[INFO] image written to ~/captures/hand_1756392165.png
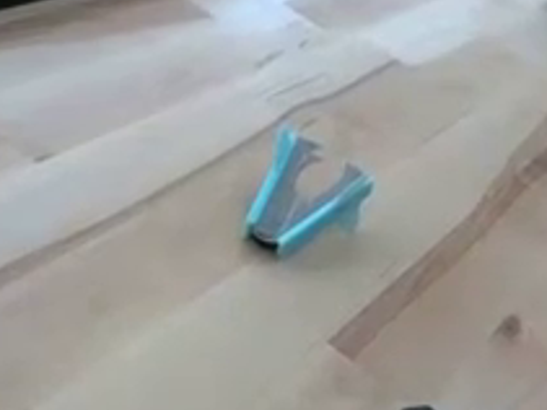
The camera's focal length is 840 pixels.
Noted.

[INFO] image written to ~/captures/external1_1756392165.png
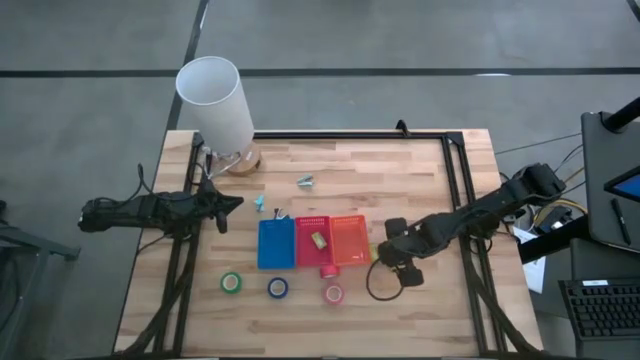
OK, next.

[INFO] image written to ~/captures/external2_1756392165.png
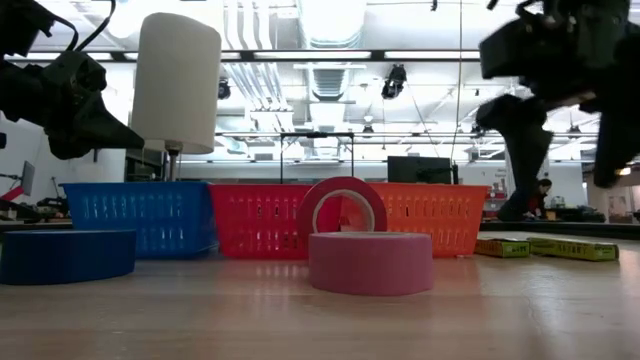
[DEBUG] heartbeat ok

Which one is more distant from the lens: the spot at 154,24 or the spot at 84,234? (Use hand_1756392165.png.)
spot at 154,24
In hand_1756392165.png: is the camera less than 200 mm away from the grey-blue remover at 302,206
No.
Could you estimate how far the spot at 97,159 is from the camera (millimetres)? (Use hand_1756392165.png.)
372
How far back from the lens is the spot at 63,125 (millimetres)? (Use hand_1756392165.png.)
389
